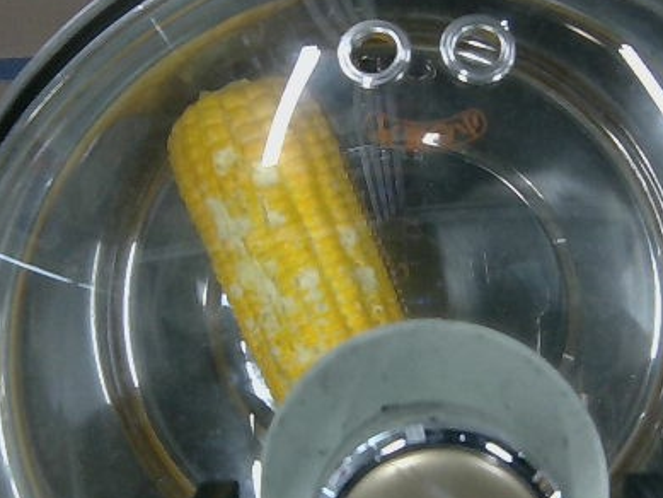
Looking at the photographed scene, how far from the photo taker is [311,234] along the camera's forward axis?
228 millimetres

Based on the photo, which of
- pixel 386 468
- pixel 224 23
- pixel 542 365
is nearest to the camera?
pixel 386 468

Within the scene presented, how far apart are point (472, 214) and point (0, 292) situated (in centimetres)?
14.6

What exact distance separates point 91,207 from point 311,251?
6.1 cm

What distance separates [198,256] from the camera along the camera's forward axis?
244 millimetres

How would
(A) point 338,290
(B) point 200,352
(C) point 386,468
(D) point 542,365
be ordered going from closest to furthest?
1. (C) point 386,468
2. (D) point 542,365
3. (A) point 338,290
4. (B) point 200,352

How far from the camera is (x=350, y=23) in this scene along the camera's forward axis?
0.206 m

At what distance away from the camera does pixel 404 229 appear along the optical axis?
26.8 centimetres

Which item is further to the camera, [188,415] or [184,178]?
[188,415]

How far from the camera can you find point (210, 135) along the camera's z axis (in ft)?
0.731

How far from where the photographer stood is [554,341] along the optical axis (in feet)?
0.899

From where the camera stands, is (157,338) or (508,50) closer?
(508,50)

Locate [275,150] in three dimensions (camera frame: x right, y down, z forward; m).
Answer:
(-0.016, -0.028, 0.223)

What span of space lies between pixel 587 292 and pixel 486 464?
0.147 m

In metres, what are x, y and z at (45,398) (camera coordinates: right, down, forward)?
(-0.077, 0.040, 0.219)

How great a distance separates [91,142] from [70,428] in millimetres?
81

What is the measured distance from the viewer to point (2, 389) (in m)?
0.208

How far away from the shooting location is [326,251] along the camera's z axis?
0.750ft

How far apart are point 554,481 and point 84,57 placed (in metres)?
0.139

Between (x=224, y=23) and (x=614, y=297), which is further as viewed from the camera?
(x=614, y=297)

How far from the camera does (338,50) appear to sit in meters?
0.214

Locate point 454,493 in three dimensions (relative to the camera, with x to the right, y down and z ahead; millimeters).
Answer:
(20, 40, 130)

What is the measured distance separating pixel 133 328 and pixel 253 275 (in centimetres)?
4.2
